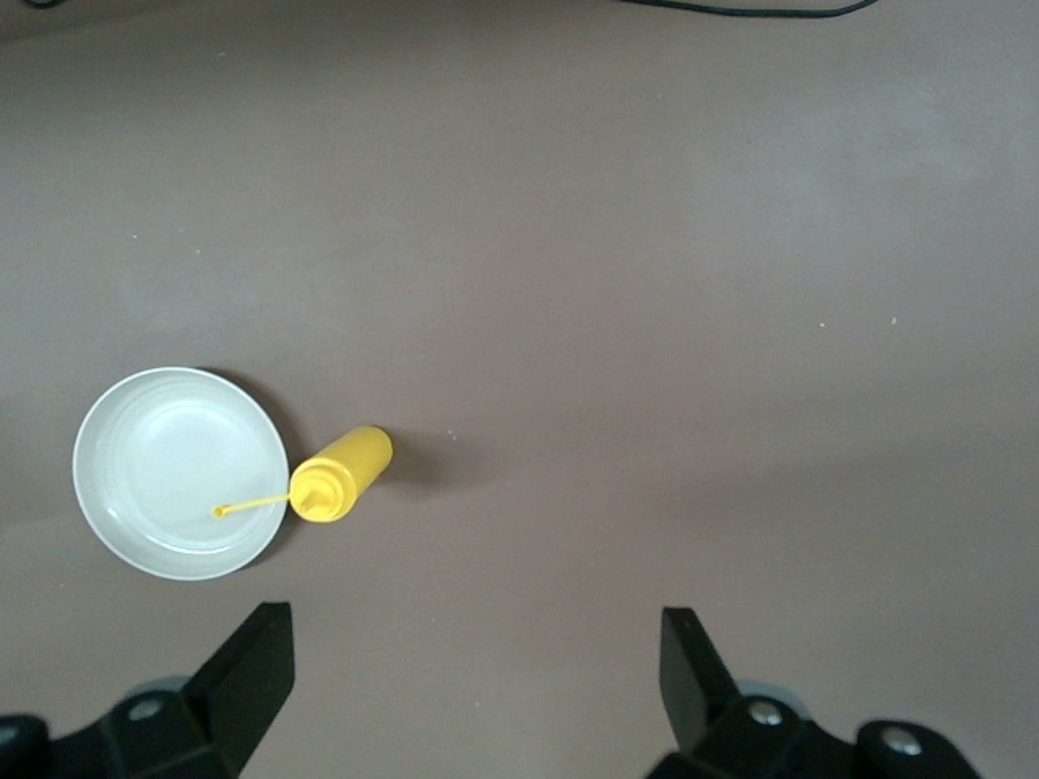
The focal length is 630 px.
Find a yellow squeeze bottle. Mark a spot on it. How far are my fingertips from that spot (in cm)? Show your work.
Where the fingertips would meet: at (482, 621), depth: about 16.4 cm
Yellow squeeze bottle: at (327, 486), depth: about 43.7 cm
Ahead = object depth - fingertip depth = 43.7 - 16.4 = 27.3 cm
Right of the fingertips: about -12.6 cm
Down from the fingertips: about 0.6 cm
Distance = sqrt(ahead^2 + right^2 + down^2) = sqrt(27.3^2 + (-12.6)^2 + 0.6^2) = 30.1 cm
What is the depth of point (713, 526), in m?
0.59
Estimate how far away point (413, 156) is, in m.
0.56
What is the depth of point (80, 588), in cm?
61.0
